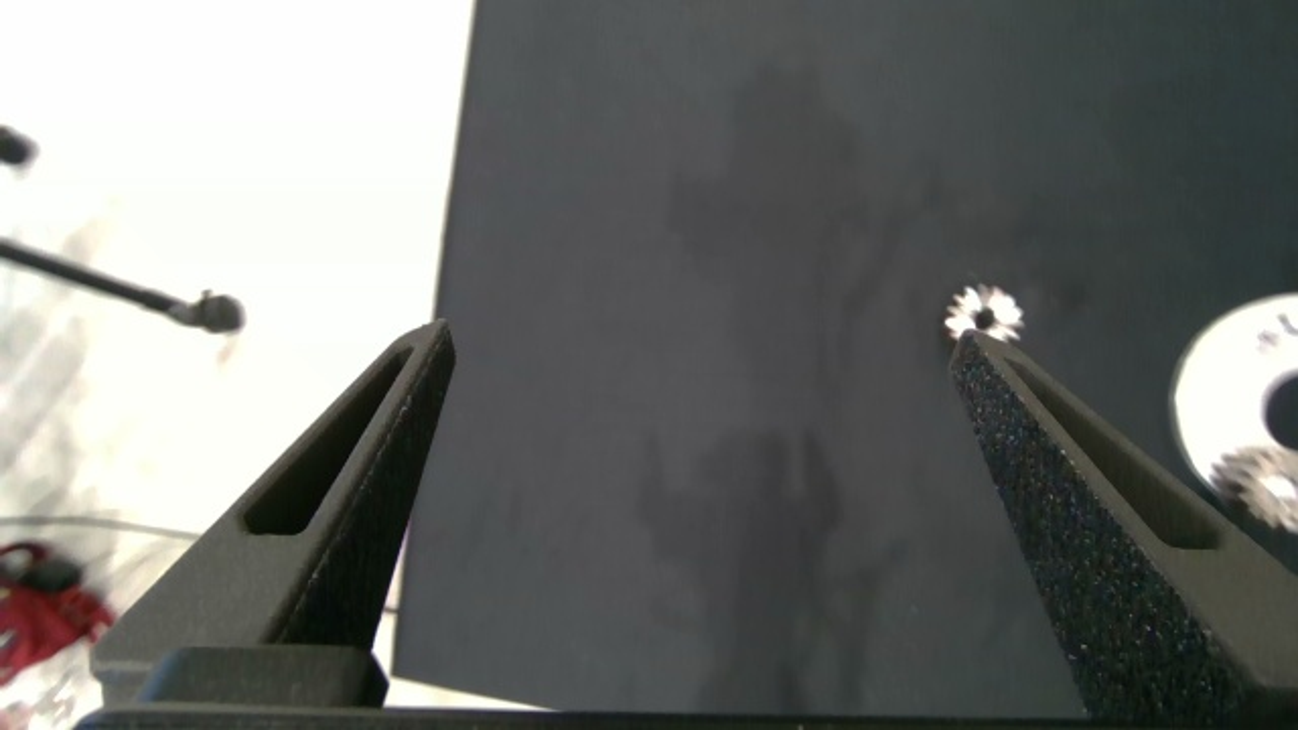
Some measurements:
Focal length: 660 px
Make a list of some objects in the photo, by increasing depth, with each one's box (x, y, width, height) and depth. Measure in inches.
1. small white gear: [1213, 446, 85, 87]; 15.3 in
2. white plastic ring: [1172, 294, 126, 205]; 15.7 in
3. small white gear: [945, 284, 79, 57]; 16.0 in

